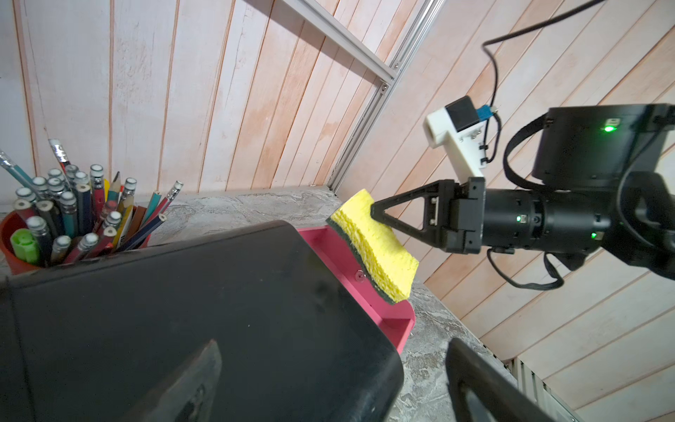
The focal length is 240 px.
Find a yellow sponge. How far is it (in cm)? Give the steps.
Location: (380, 251)
Opposite edges: (345, 203), (410, 292)
Size in the image = √((410 - 345)² + (292 - 203)²) = 110 px
Real size ≈ 10.7 cm
Depth = focal length × real size / size in the image = 240 × 10.7 / 110 = 23.3 cm
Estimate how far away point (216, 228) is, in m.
0.440
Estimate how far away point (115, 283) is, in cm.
12.9
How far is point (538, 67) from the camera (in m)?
0.533
